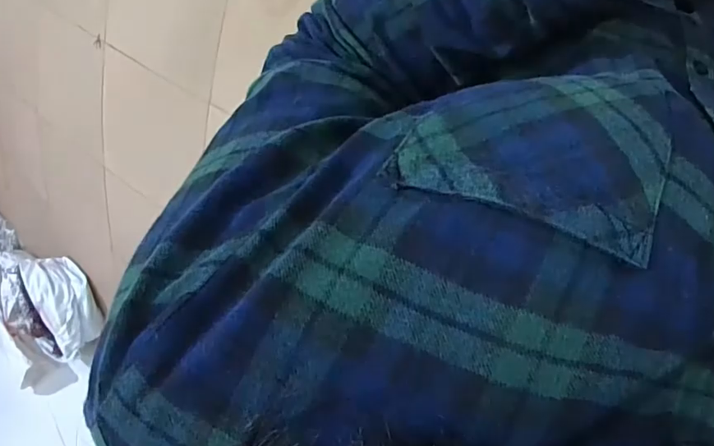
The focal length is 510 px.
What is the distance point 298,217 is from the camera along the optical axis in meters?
0.170

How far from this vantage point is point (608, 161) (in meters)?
0.154

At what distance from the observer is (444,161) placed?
169 millimetres

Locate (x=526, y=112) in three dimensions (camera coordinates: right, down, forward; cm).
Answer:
(6.2, -4.1, 17.5)

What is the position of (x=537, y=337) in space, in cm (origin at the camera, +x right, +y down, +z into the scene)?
(5.1, 3.5, 13.9)

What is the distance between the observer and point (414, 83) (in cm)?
27.2

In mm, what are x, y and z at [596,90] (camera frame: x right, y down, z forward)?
(94, -52, 179)

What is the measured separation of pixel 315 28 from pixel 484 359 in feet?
0.694

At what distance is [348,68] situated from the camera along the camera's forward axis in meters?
0.262

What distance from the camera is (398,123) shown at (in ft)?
0.654

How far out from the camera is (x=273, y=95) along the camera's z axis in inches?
9.72

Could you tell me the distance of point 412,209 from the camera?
162 mm

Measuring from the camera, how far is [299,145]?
0.206m
